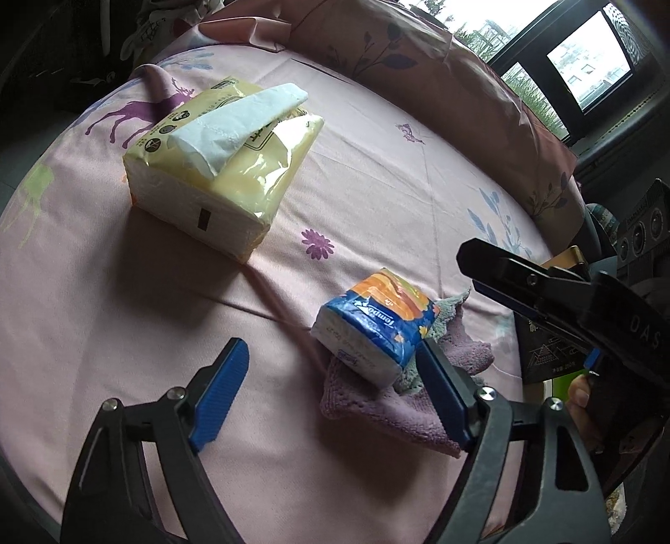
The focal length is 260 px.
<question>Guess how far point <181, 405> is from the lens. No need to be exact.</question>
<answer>63 millimetres</answer>
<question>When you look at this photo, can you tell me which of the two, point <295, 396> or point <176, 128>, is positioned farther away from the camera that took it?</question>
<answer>point <295, 396></answer>
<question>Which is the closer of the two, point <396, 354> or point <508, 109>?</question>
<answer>point <396, 354></answer>
